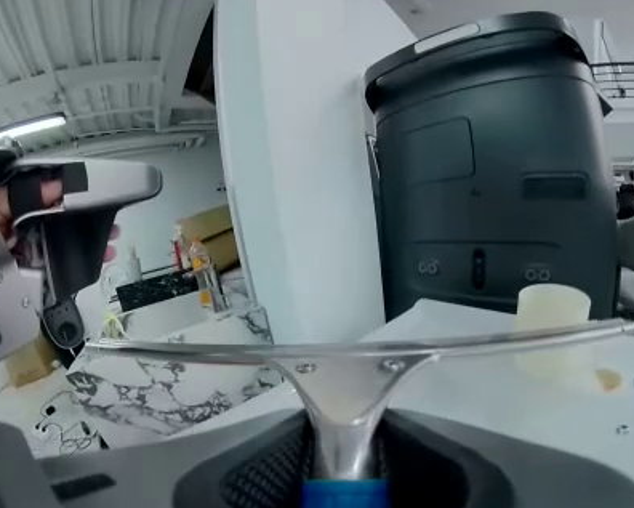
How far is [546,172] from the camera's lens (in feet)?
1.00

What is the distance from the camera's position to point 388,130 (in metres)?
0.53

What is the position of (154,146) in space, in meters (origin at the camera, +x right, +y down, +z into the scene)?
(-2.308, -1.565, 3.093)

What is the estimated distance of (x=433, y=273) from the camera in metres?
0.50

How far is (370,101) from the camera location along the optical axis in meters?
0.55

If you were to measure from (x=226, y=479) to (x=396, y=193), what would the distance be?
58.0 cm

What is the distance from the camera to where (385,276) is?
2.027 feet

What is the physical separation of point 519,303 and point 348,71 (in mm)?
561

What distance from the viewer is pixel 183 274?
130.2 cm

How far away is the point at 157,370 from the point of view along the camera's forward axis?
42.0 cm

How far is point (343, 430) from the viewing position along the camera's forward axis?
0.08 metres

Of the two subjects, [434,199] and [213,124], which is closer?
[434,199]

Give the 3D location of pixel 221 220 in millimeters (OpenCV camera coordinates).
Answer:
(-659, -240, 1659)

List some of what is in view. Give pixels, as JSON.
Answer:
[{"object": "blade", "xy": [362, 350]}]

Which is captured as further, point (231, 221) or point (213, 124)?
point (213, 124)

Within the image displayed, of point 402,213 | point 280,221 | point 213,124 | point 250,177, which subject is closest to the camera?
point 280,221

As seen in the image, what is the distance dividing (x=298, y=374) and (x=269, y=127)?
15.47 inches

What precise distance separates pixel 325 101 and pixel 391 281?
440mm
